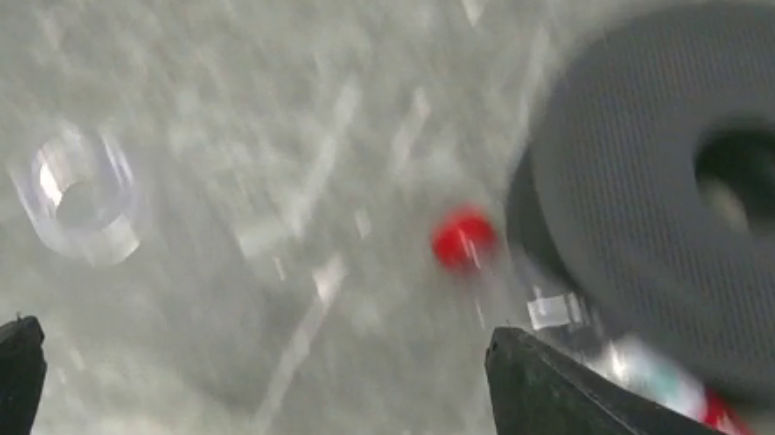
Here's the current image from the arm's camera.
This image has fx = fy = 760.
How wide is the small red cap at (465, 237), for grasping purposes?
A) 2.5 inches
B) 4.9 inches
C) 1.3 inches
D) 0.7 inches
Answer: C)
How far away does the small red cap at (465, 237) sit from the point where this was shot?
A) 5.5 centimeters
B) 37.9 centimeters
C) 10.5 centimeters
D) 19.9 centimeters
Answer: B)
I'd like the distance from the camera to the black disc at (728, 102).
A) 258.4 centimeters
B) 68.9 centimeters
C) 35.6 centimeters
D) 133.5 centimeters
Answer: C)
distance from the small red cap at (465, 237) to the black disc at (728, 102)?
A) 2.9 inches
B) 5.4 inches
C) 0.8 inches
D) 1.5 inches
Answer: B)
